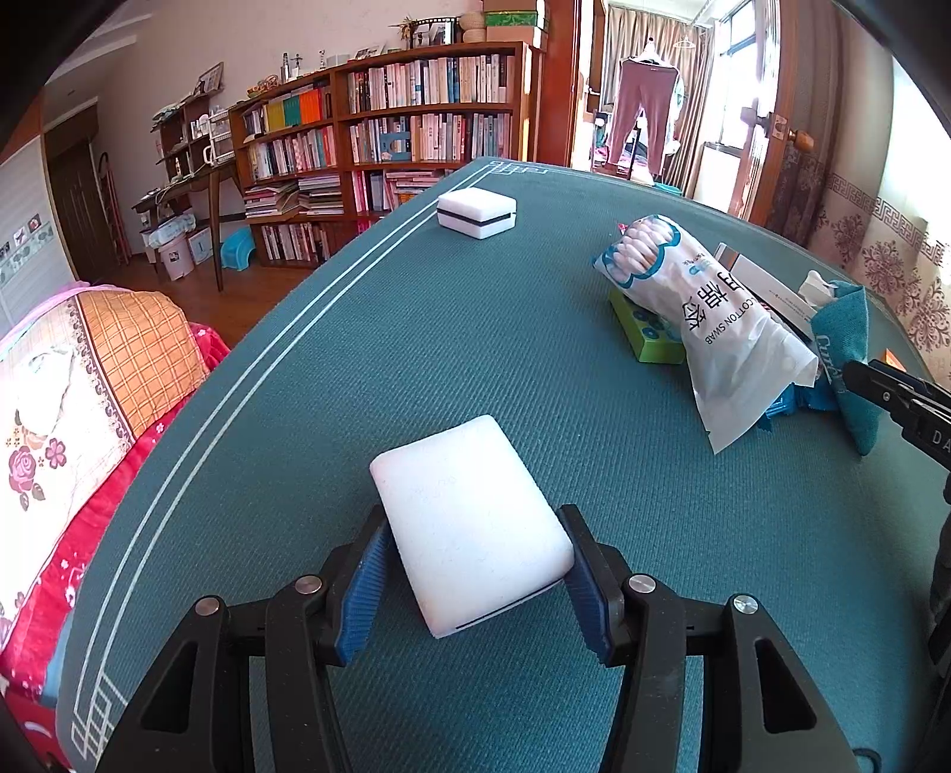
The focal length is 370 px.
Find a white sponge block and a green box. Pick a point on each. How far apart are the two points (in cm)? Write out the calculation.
White sponge block: pixel (480, 540), depth ≈ 9.5 cm
Green box: pixel (655, 342), depth ≈ 17.2 cm
Offset across the image ≈ 11.6 cm
Depth offset = 17.2 − 9.5 = 7.7 cm
Distance = √(offset across the image² + depth offset²) = √(11.6² + 7.7²) = 13.9 cm
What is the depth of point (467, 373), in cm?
17.6
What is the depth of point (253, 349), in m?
0.19
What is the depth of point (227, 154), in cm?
129.8
